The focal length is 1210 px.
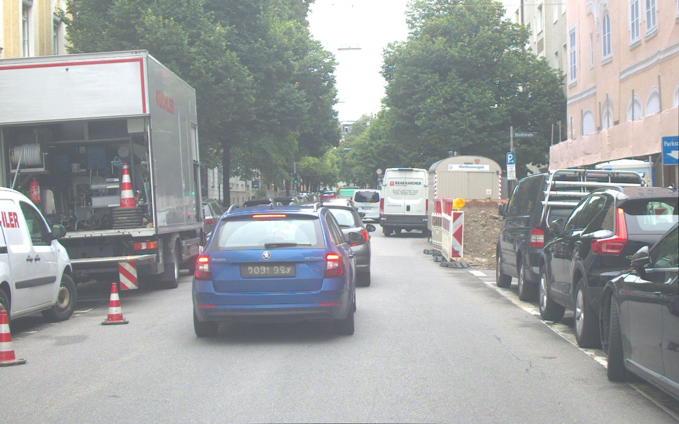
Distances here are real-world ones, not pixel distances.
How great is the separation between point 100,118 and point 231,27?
17026mm

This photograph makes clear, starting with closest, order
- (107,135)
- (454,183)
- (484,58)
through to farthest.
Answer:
(107,135) < (454,183) < (484,58)

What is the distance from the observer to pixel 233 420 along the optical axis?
830 centimetres

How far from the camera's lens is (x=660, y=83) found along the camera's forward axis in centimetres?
3255

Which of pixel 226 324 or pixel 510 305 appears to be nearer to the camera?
pixel 226 324

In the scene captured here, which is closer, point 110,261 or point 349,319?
point 349,319

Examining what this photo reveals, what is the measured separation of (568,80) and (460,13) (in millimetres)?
6564

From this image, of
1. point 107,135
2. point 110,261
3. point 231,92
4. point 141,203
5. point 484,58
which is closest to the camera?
point 110,261

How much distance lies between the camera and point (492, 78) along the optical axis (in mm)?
52100

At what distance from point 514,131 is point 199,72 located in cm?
2023

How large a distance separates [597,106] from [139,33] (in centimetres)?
1593

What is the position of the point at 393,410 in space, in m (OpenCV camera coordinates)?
(0.40, 1.45, 8.73)

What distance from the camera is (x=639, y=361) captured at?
9.46 metres

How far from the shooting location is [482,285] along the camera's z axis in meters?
21.5

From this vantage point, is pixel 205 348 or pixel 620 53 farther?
pixel 620 53

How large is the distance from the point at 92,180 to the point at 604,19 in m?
23.6

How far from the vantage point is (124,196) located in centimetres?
2149

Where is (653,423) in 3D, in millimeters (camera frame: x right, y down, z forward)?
(2189, 1489, 8395)

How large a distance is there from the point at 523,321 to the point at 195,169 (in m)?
9.16

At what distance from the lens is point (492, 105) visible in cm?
5145

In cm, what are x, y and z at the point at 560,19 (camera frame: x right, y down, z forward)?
(1084, -907, 5892)

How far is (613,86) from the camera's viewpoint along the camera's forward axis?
3906 cm

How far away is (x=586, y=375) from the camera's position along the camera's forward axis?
1063 cm
